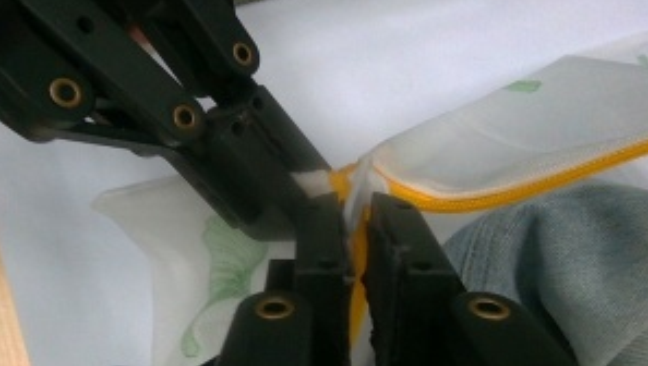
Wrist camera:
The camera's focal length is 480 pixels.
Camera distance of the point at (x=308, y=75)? Approximately 11.2in.
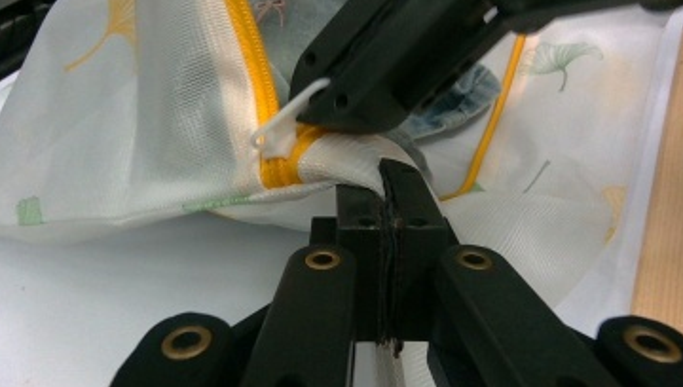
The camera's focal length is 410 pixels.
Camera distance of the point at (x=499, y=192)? Approximately 9.4in.
